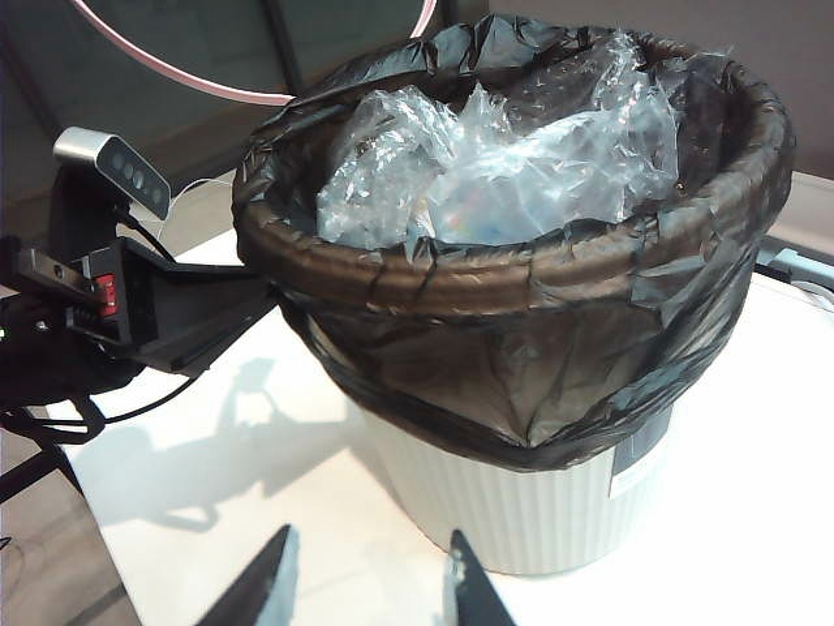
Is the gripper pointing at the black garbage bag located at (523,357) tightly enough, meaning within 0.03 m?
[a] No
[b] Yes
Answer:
a
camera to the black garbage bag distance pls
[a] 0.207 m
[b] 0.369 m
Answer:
a
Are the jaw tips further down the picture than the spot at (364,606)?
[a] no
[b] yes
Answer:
a
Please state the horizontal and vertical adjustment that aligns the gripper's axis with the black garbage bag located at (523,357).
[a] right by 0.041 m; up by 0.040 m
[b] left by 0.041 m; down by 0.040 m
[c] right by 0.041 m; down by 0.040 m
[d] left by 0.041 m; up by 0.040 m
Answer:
c
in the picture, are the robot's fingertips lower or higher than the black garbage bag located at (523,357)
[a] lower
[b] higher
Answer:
a
